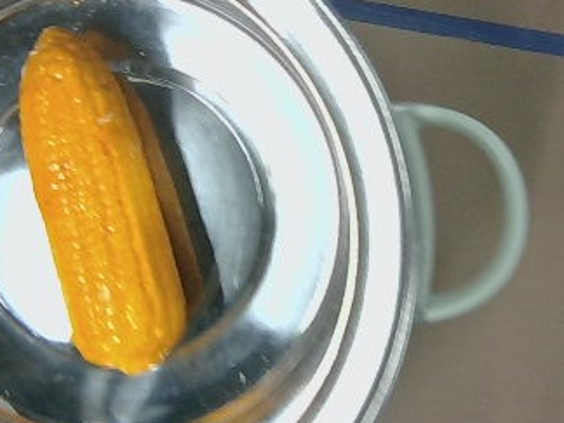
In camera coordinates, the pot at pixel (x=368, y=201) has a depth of 0.253 m.
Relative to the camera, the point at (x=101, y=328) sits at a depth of 0.312 m.
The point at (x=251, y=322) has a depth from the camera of 0.340 m.
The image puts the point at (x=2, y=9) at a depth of 0.311 m.
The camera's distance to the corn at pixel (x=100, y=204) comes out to 0.305 m.
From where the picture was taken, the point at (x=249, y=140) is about 0.337 m away.
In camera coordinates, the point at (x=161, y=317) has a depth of 0.313 m.
